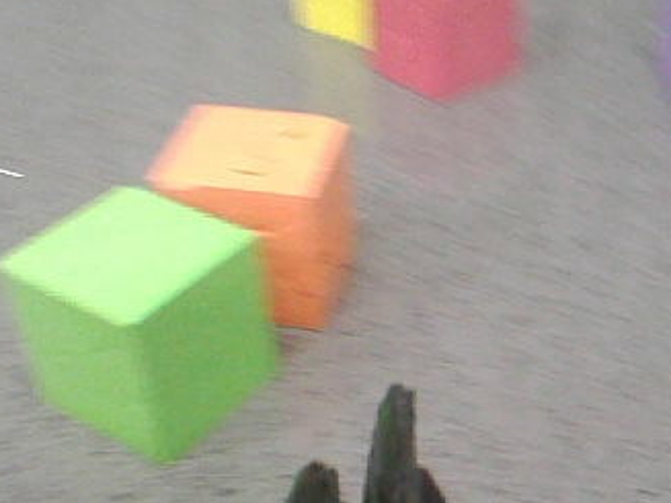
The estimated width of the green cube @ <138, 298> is 3.7 in.
